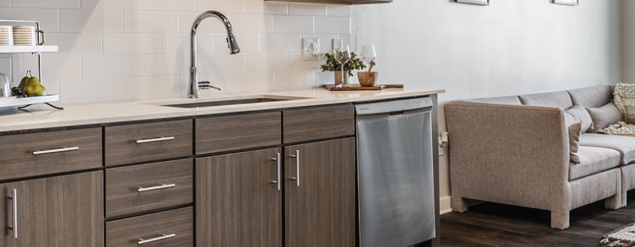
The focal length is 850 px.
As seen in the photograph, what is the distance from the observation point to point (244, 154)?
326cm

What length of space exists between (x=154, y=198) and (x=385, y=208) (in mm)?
1271

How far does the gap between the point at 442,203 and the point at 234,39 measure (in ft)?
7.23

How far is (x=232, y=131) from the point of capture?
321 cm

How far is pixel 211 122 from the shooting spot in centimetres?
313

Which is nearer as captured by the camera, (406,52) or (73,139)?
(73,139)

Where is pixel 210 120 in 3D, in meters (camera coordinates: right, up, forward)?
(-0.39, 0.01, 3.12)

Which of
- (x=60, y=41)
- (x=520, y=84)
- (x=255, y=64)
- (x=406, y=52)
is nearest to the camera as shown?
(x=60, y=41)

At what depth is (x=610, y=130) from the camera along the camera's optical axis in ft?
20.7

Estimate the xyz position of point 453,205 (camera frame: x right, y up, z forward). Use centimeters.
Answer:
(87, -53, 540)

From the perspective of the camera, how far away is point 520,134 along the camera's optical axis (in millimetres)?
4951

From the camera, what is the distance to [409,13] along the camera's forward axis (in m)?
5.07

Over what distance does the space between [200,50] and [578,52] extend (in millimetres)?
4019

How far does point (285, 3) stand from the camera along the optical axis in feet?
14.1

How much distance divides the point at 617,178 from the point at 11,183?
398cm

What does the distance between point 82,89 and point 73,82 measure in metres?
0.05

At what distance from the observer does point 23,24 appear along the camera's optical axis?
10.3 ft

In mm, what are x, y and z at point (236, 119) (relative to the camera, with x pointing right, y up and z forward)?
(-302, 16, 3222)

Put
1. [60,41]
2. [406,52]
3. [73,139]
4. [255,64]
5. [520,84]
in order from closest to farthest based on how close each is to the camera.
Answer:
[73,139] < [60,41] < [255,64] < [406,52] < [520,84]

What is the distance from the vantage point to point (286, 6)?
4.29 m

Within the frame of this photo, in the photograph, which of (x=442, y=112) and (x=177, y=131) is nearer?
(x=177, y=131)

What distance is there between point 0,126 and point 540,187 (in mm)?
3260
